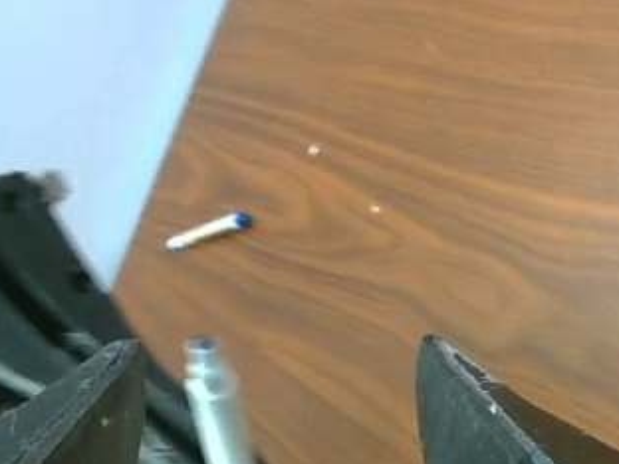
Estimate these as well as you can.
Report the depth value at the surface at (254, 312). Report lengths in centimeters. 53.8 centimeters
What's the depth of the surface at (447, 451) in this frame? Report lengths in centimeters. 12.2 centimeters
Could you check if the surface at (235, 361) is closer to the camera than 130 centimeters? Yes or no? Yes
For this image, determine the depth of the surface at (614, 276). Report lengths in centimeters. 33.8 centimeters
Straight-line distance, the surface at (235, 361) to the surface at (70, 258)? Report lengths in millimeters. 318 millimeters
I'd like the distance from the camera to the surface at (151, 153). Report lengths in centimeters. 73.5 centimeters
